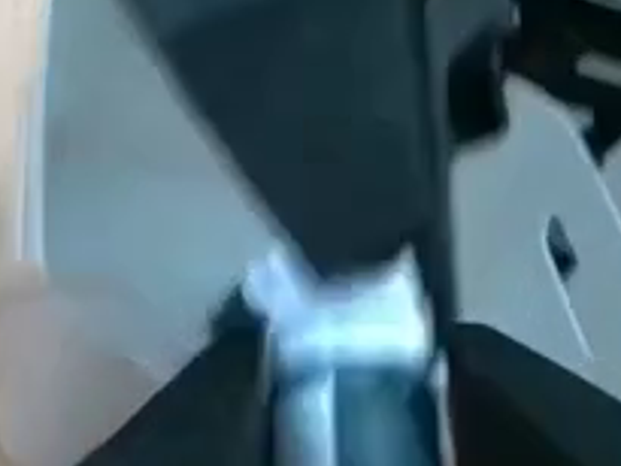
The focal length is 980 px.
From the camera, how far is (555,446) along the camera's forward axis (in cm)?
7.8

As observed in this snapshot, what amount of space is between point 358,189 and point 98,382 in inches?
5.33

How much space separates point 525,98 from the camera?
354 millimetres

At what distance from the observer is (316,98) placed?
0.346 feet

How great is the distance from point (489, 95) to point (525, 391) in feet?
0.400

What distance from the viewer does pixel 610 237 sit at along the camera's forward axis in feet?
1.096

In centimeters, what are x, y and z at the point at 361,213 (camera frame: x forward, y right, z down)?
(10.3, 0.5, -0.2)

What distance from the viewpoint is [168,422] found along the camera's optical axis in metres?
0.080

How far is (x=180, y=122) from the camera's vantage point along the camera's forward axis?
33.5cm

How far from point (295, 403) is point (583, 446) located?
0.032m

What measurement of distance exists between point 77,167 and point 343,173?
24.8 cm

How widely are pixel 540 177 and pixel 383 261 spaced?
267 millimetres

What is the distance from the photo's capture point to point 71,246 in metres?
0.321

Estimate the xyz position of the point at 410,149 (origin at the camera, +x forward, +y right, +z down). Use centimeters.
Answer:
(10.3, 1.0, -0.9)

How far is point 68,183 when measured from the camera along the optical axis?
0.335 metres

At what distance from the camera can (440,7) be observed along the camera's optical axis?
150mm

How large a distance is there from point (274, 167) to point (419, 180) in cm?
1.5

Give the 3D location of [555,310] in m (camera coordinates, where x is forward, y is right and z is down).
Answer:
(0.344, 0.084, 0.026)
